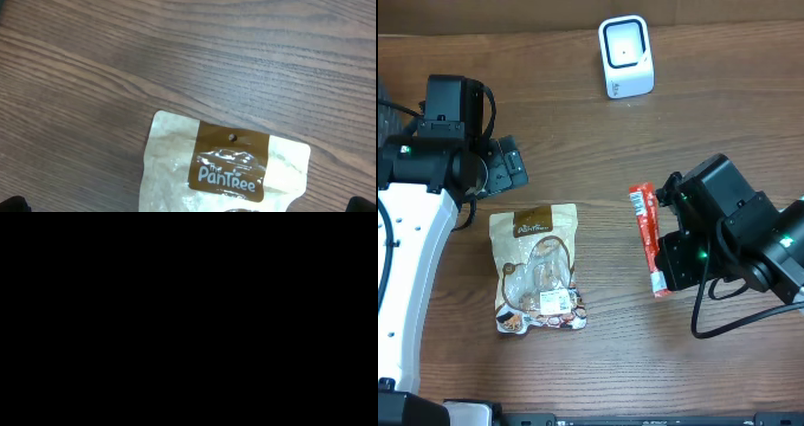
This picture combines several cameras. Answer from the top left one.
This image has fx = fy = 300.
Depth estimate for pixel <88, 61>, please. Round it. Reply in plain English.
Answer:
The camera is separated from pixel <88, 61> by 0.29 metres.
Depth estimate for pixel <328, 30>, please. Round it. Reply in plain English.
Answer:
The camera is separated from pixel <328, 30> by 0.29 metres.
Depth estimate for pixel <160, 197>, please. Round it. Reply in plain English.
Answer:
The camera is separated from pixel <160, 197> by 0.27 metres.
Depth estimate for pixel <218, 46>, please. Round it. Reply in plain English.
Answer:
The camera is separated from pixel <218, 46> by 0.29 metres.
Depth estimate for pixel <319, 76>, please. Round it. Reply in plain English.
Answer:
The camera is separated from pixel <319, 76> by 0.29 metres.
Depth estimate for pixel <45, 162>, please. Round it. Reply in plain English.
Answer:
The camera is separated from pixel <45, 162> by 0.29 metres.
